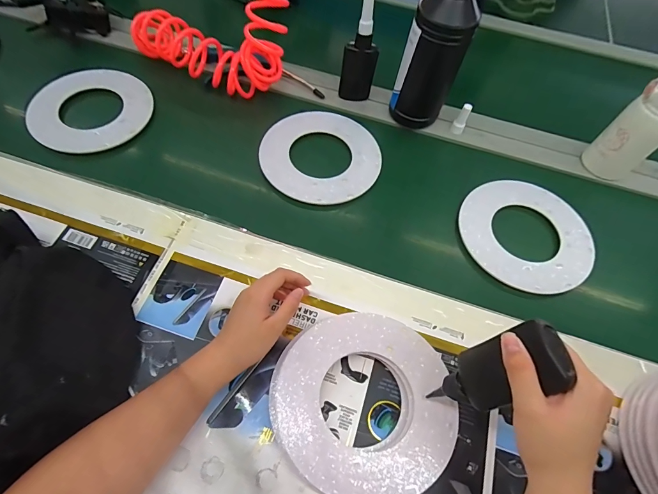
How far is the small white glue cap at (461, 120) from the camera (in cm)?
60.4
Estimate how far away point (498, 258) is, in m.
0.530
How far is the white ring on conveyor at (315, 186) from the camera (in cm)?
58.3
